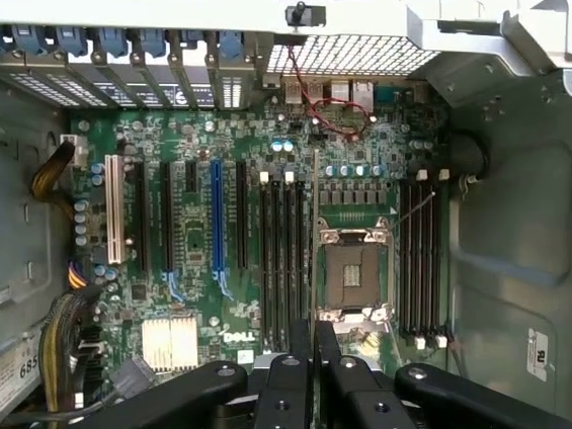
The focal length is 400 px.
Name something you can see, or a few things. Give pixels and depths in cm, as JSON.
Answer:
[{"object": "CPU socket", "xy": [352, 274], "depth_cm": 35.4}]

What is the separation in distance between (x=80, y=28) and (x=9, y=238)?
13.8cm

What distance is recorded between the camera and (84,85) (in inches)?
9.95

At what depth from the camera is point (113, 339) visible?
1.082ft

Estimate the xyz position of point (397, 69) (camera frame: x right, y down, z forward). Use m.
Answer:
(0.082, -0.107, 0.296)

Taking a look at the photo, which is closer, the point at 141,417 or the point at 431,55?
the point at 141,417

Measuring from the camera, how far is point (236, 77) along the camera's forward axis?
0.800 feet

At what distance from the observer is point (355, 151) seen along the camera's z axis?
1.146 feet

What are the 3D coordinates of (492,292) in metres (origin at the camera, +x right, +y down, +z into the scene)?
(0.163, 0.062, 0.315)

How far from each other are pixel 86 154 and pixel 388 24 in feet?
0.814

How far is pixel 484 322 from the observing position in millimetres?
326

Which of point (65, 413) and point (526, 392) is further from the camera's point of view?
point (526, 392)

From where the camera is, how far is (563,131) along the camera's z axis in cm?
24.1

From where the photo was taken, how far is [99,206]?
0.323 metres

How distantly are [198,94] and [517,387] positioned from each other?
0.314 m

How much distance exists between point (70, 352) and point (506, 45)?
1.072 ft

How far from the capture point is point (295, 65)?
265 mm

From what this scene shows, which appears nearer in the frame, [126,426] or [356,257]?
[126,426]
